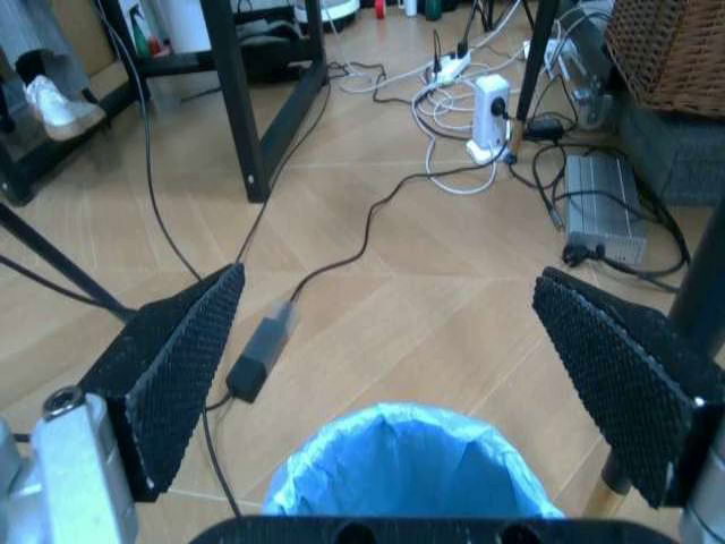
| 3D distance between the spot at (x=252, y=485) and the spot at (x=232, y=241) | 51.6 centimeters |
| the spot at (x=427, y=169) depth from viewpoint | 102.3 centimeters |
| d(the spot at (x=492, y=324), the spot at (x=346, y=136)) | 74.7 centimeters |
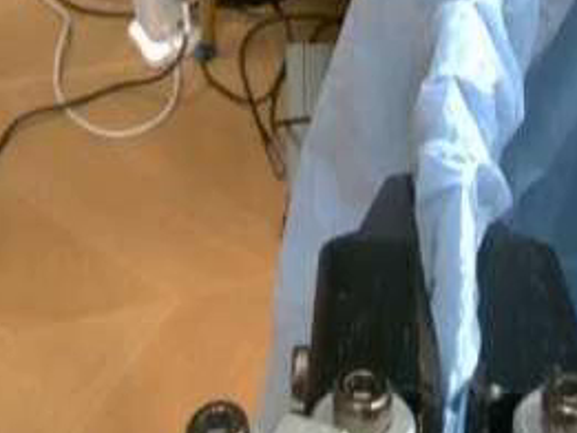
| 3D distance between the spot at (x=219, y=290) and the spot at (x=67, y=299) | 18.3 centimeters |
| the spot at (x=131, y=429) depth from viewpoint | 80.1 centimeters |
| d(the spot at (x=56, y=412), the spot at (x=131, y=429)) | 8.6 centimeters |
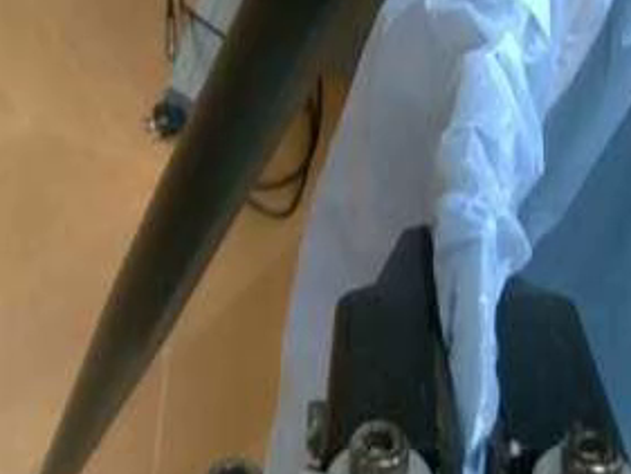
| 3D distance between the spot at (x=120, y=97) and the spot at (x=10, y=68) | 13.3 centimeters |
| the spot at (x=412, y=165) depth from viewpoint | 13.9 centimeters |
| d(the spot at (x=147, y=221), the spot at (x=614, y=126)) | 32.2 centimeters |
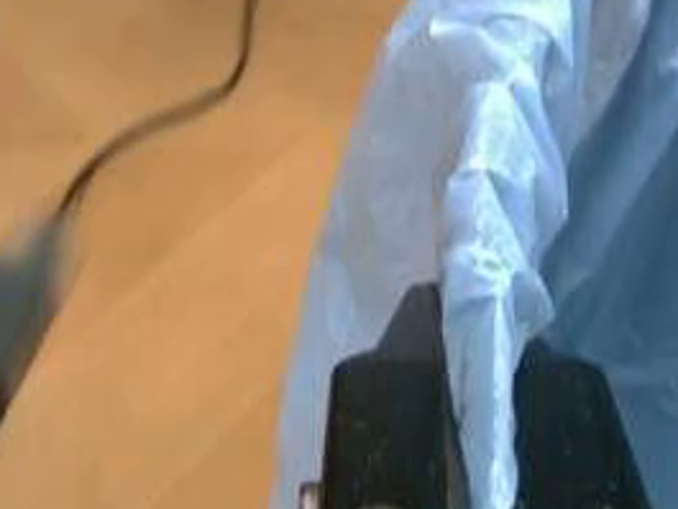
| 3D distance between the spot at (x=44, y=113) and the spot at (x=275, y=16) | 22.8 centimeters |
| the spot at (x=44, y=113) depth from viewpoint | 79.0 centimeters |
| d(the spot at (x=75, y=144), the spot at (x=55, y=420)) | 24.2 centimeters |
